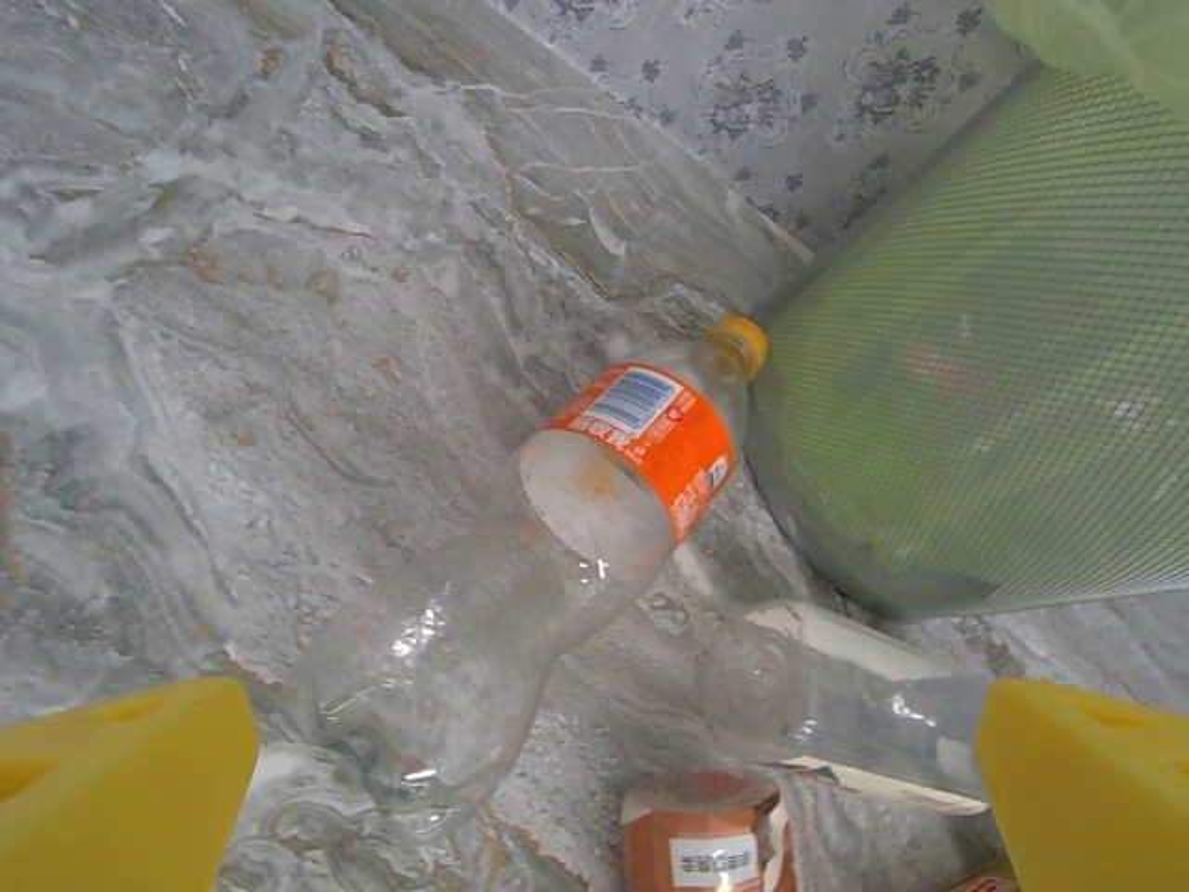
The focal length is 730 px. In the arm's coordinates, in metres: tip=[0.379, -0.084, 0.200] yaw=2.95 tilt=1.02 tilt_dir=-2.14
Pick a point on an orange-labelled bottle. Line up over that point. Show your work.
Orange-labelled bottle: at (632, 446)
Going straight down, the gripper lands at: (364, 767)
Offset right in the image ≈ 0.073 m
Offset up in the image ≈ 0.106 m
Image right, in the arm's axes = (cos(yaw), sin(yaw)) = (cos(2.95), sin(2.95)) = (-0.982, 0.190)
Image up, in the arm's axes = (-sin(yaw), cos(yaw)) = (-0.190, -0.982)
Move = offset right × image right + offset up × image up = 0.073 × (-0.982, 0.190) + 0.106 × (-0.190, -0.982) = (-0.092, -0.090) m
Goal = tip + move = (0.379, -0.084) + (-0.092, -0.090) = (0.287, -0.174) m
Distance to move = √((-0.092)² + (-0.090)²) = 0.129 m
Lined up before moving (within 0.02 m)? 0.129 ≥ 0.02, so no
